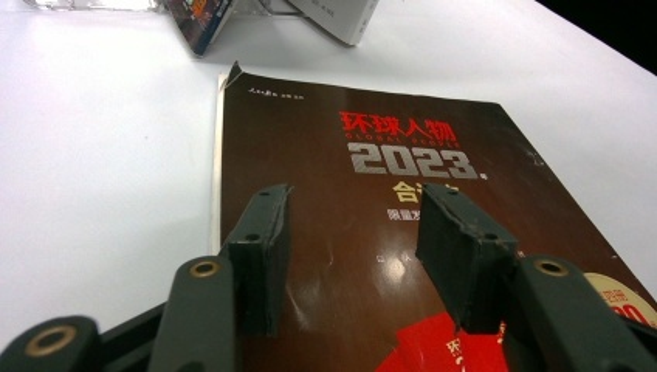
front-most of pixel (x=178, y=225), pixel (x=454, y=140)	Pixel (x=178, y=225)
pixel (x=543, y=188) / the dark brown magazine at pixel (x=403, y=155) distance	9.4 centimeters
depth at the dark brown magazine at pixel (x=403, y=155)	19.5 centimeters
range to pixel (x=180, y=236)	13.4 centimeters
pixel (x=543, y=188) depth from viewpoint	20.9 centimeters
